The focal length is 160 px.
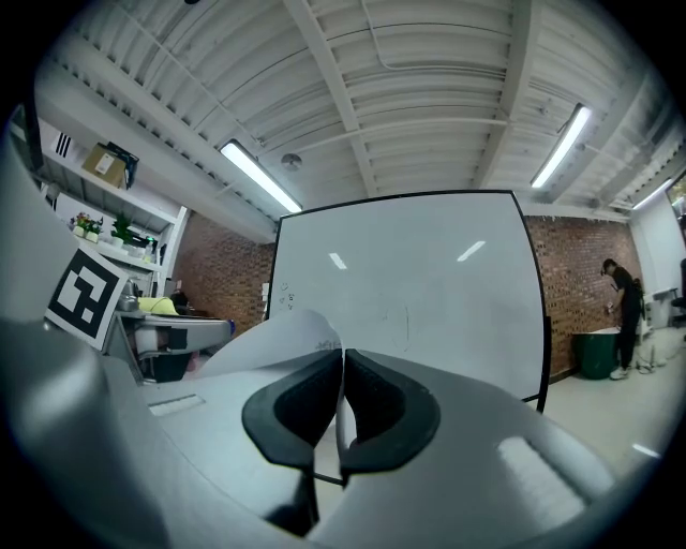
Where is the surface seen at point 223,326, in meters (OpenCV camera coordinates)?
(-0.136, 0.062, 0.155)

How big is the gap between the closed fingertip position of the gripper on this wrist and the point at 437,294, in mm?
526

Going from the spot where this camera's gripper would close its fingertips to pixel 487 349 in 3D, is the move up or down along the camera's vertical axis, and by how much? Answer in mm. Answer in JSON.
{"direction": "down", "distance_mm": 208}

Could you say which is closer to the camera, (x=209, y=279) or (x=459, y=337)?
(x=459, y=337)

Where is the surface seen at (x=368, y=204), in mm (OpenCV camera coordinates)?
(110, -300, 676)

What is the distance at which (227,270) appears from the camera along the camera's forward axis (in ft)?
10.157

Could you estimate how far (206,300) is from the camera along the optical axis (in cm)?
318.8

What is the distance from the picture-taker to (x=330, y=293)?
633 mm

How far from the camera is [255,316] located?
259.9 centimetres

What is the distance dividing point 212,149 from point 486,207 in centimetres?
247.5

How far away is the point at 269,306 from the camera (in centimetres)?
71.2

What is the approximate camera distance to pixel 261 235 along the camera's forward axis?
2.630 m

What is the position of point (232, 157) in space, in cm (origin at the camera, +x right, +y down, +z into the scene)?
(-96.8, -100.6, 106.6)

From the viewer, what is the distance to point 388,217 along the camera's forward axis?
63.3 centimetres

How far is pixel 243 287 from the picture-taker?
283.1 centimetres

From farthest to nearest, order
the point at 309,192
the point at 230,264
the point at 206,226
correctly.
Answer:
the point at 206,226 → the point at 230,264 → the point at 309,192

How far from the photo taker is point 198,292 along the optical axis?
3.363 m

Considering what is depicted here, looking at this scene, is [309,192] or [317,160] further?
[309,192]

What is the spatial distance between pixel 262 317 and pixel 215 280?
1.783 metres

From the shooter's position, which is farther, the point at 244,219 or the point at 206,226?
the point at 206,226

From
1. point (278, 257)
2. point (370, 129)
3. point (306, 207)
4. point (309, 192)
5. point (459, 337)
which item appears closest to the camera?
point (459, 337)

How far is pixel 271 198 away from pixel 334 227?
209.4cm

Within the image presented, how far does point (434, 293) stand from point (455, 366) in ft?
0.864

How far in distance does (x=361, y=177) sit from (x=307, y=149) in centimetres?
82.7

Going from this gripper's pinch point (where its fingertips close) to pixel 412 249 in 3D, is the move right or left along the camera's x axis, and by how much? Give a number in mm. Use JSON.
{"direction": "right", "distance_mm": 264}

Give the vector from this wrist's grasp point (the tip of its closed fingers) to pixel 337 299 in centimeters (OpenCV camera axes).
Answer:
(-1.7, 5.2, 51.2)

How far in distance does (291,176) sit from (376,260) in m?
1.884
